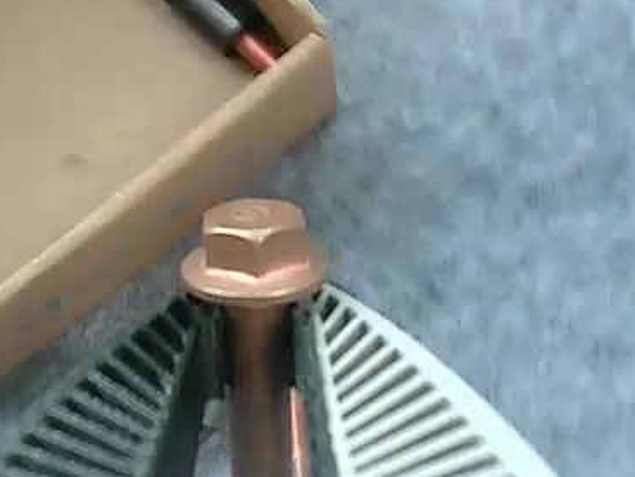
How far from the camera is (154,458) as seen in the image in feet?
0.30

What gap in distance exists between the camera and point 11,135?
256mm

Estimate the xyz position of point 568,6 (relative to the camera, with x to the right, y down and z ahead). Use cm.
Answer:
(7.9, -7.3, 24.6)

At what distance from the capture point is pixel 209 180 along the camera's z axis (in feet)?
0.72

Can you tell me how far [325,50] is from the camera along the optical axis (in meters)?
0.20

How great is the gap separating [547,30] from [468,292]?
87 millimetres

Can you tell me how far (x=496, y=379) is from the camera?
0.760ft

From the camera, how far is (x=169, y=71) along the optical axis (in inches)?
10.01

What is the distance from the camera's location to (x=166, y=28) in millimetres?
256

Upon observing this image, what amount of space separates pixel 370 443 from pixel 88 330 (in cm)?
17.2

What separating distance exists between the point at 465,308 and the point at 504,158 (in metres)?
0.05

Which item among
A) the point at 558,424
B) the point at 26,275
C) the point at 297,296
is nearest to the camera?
the point at 297,296

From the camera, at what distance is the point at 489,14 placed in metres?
0.25

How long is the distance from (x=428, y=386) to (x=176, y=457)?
3.4 cm

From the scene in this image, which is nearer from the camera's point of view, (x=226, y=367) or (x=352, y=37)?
(x=226, y=367)

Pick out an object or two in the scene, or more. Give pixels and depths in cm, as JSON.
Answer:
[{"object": "copper-coloured bolt", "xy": [252, 254], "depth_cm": 11.8}]

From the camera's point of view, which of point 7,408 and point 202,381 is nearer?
point 202,381

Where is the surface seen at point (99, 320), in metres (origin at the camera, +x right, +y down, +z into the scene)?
(-0.069, 0.026, 0.246)
